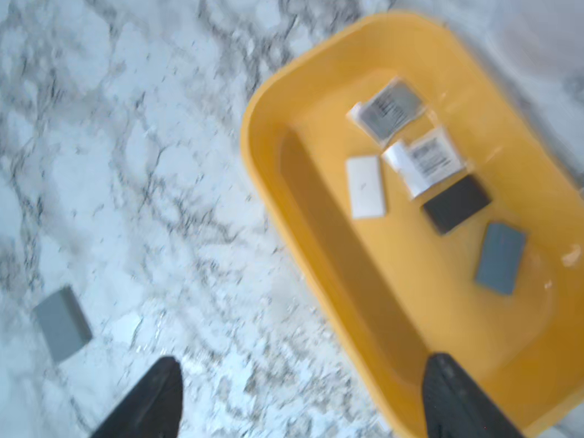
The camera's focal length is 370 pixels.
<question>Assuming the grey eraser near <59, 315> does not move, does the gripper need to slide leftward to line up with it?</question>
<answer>Yes.</answer>
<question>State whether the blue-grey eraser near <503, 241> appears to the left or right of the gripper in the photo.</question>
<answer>Right.</answer>
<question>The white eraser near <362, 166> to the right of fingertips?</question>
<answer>Yes.</answer>
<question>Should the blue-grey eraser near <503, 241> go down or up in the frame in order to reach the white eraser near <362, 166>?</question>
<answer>Up.</answer>
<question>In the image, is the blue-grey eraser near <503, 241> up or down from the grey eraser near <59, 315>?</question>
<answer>Up.</answer>
